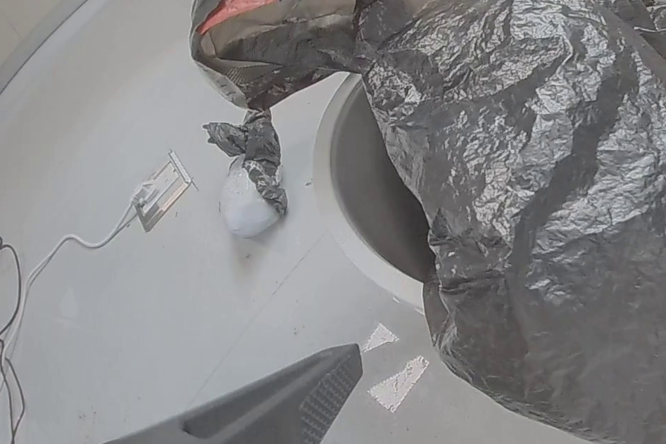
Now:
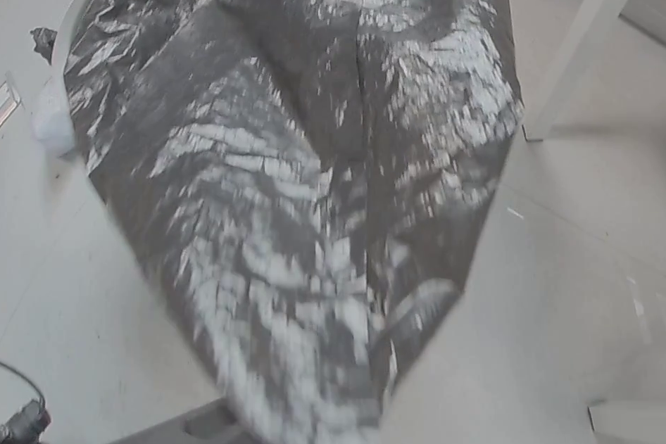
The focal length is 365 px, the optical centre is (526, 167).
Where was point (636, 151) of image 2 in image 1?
out of view
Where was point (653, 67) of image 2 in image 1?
out of view
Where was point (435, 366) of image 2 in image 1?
hidden
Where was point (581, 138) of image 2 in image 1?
out of view
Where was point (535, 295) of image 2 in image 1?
out of view
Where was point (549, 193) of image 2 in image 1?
out of view
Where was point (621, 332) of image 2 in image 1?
out of view
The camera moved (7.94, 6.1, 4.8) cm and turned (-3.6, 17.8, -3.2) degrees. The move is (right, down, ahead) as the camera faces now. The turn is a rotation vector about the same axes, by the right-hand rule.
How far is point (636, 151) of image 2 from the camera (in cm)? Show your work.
Match in image 1: out of view, so can't triangulate
Depth ≈ 51.7 cm
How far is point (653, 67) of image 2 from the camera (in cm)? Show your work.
Match in image 1: out of view, so can't triangulate
Depth ≈ 63.1 cm
